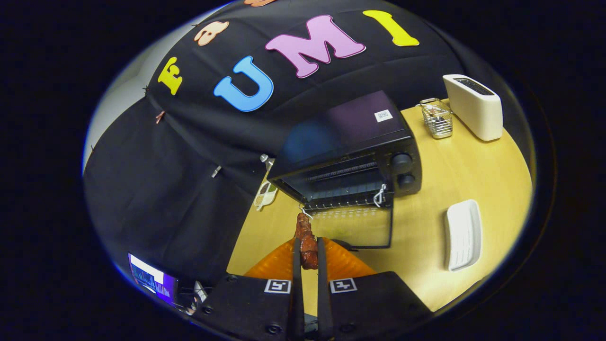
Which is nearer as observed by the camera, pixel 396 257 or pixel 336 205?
pixel 396 257

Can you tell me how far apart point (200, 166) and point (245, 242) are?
0.77 m

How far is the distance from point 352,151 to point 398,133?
0.09m

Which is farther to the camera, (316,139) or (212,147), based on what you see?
(212,147)

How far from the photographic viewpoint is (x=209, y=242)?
85.7 cm

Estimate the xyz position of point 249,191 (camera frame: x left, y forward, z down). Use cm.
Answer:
(44.8, 113.1, 12.6)

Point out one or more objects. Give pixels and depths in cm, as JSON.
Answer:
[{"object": "black toaster oven", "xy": [350, 151], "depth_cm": 24.8}]

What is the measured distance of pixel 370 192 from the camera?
35.3cm

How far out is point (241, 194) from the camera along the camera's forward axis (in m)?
1.13

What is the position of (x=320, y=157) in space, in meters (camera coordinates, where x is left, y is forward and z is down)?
(-0.024, 0.293, -0.043)

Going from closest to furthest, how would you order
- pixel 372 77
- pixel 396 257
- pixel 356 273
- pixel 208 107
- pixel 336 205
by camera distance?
pixel 356 273, pixel 396 257, pixel 336 205, pixel 372 77, pixel 208 107

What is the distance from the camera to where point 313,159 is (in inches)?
11.95

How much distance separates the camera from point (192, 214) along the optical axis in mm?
857

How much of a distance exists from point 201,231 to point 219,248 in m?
0.20

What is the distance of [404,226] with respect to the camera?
0.28 metres

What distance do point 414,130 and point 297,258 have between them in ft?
1.74

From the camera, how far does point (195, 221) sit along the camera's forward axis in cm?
84.9

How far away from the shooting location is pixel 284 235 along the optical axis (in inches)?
19.27
